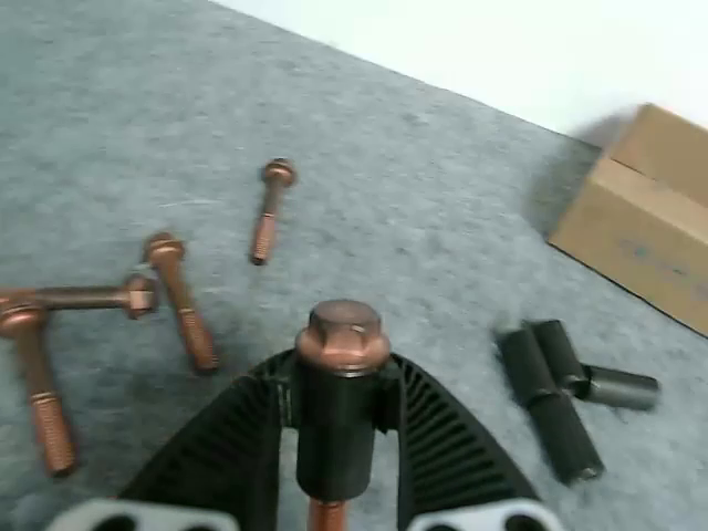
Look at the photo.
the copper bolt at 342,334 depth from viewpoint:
11 centimetres
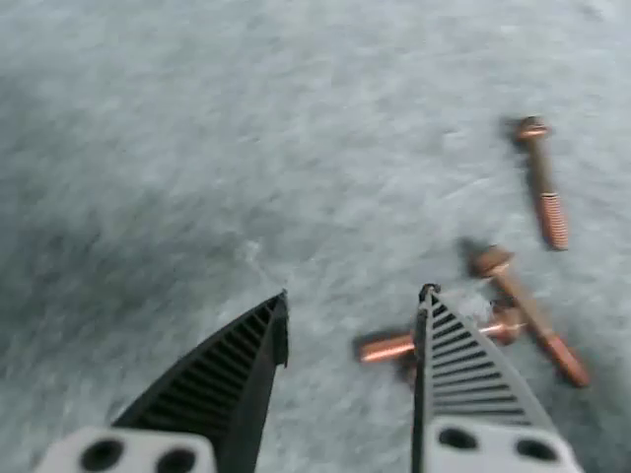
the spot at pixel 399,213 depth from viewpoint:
22 centimetres
